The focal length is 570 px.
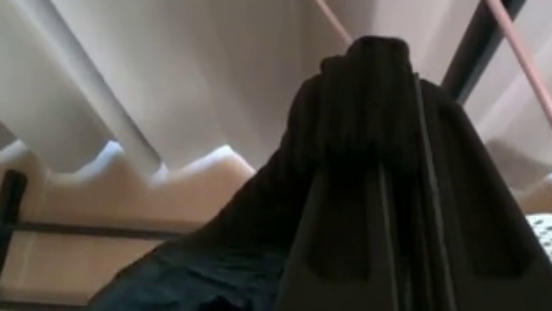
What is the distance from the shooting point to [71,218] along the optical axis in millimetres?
1305

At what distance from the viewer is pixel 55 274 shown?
1.26 metres

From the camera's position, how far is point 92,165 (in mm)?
1337

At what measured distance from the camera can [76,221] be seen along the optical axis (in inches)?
51.22

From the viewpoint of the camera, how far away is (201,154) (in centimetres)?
130.6

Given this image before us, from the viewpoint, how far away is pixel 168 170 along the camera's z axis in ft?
4.34
